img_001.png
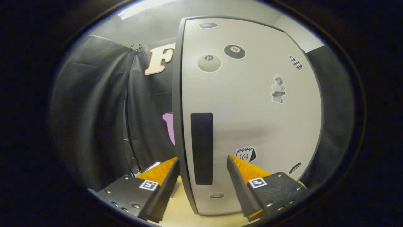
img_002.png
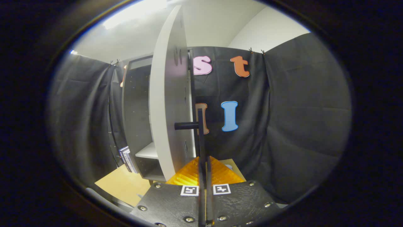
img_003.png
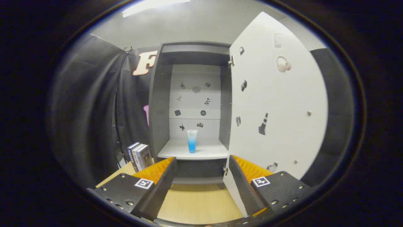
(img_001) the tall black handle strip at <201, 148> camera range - 17.4 cm
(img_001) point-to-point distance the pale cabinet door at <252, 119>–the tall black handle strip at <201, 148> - 10.3 cm
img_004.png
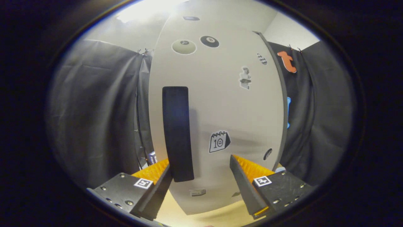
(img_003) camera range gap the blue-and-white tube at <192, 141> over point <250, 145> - 19.3 cm
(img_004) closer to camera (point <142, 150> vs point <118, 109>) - Point <118, 109>
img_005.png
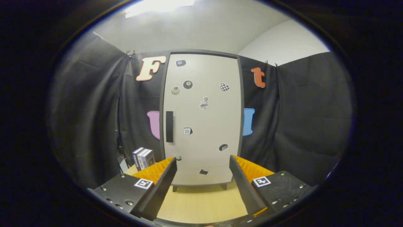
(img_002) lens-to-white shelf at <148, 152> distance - 53.8 cm
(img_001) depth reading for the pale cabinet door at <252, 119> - 16.1 cm
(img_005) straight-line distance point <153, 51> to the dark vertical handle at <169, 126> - 103.6 cm
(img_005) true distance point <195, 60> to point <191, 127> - 37.3 cm
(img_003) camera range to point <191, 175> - 53.2 cm
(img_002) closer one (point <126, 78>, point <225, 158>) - Point <126, 78>
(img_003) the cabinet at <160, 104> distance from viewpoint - 50.4 cm
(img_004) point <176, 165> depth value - 11.3 cm
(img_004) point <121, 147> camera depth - 68.4 cm
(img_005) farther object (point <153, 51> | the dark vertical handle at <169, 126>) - Point <153, 51>
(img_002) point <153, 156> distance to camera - 48.0 cm
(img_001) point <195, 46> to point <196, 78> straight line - 9.1 cm
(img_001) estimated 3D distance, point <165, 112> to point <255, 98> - 59.7 cm
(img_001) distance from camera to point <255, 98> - 15.7 cm
